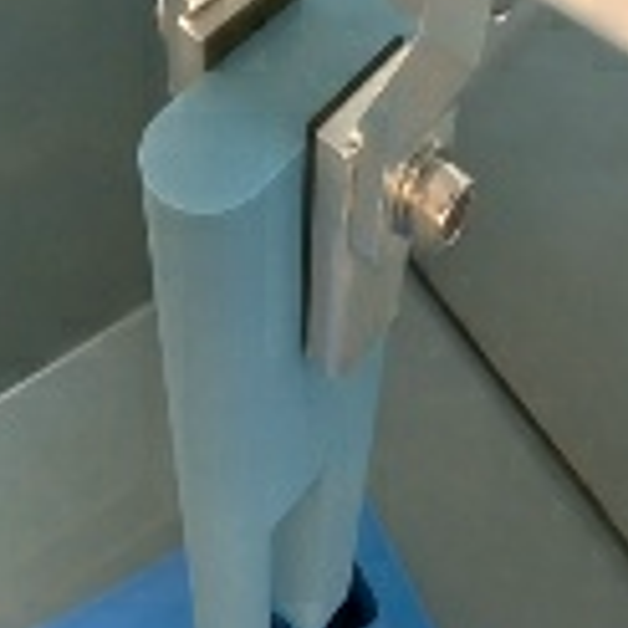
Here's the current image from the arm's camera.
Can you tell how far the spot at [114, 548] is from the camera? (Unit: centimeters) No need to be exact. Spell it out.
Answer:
thirty-six centimetres
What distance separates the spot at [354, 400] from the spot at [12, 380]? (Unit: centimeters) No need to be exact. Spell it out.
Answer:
twenty-eight centimetres
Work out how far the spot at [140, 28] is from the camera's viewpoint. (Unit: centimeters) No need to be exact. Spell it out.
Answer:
thirty-eight centimetres
